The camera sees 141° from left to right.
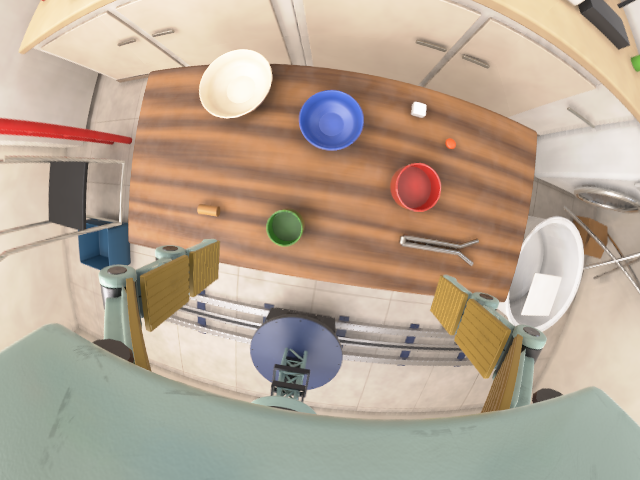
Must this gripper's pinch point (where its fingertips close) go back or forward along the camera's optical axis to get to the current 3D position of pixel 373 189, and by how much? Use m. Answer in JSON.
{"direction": "forward", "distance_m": 0.358}

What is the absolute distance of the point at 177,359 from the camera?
1620mm

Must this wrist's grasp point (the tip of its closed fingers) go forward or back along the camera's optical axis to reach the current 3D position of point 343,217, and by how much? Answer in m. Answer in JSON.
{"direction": "forward", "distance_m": 0.373}

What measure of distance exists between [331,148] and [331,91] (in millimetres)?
123

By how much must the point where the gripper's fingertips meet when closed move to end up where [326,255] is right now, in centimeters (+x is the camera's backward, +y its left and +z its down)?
(-39.1, -0.8, 0.6)

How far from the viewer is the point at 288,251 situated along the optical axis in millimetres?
590

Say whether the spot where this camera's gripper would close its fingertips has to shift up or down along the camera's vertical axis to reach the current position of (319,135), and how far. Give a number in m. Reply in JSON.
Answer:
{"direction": "up", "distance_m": 0.253}

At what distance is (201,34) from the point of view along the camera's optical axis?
789 millimetres

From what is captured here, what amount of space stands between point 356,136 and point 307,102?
4.82 inches

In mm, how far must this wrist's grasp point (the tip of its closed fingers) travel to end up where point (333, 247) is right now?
388

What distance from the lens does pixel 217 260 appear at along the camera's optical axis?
0.633ft

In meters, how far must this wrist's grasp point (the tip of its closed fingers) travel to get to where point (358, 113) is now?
0.415

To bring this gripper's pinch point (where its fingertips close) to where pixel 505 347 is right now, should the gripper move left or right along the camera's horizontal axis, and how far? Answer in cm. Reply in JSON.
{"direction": "right", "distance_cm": 9.7}

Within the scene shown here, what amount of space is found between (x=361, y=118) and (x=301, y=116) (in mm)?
121

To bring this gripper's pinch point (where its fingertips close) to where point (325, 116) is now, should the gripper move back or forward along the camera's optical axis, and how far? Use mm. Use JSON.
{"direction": "forward", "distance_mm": 324}

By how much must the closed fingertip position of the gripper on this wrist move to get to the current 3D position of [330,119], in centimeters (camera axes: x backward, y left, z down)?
(-32.5, -1.6, -29.0)

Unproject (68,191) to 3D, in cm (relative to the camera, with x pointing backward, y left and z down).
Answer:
(-94.3, 139.0, -26.8)

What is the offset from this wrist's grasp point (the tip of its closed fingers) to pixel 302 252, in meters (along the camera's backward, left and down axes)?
(-0.392, 0.046, -0.001)

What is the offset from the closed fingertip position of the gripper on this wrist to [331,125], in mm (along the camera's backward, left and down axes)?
(-328, -18, -277)

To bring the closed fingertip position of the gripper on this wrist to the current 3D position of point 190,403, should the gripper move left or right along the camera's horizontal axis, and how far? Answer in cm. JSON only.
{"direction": "left", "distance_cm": 2.3}
